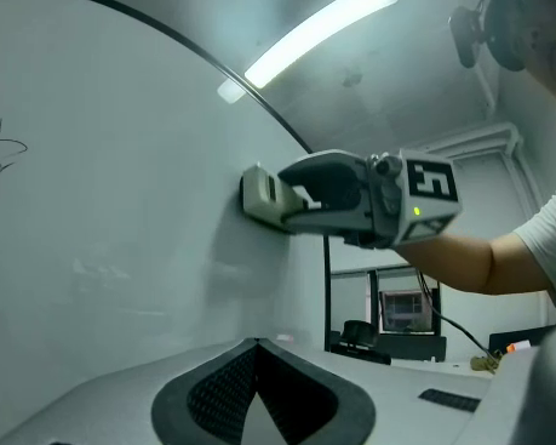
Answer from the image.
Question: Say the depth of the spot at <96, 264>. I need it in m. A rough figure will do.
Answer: 0.08 meters

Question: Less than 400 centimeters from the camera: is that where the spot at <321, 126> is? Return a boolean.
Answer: True

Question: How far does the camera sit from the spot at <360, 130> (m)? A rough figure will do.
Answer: 2.19 meters

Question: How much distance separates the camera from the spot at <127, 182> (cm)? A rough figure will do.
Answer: 11 centimeters

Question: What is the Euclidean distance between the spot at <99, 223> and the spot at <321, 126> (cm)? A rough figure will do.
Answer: 253 centimeters

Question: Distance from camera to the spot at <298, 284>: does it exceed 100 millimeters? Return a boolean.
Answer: True

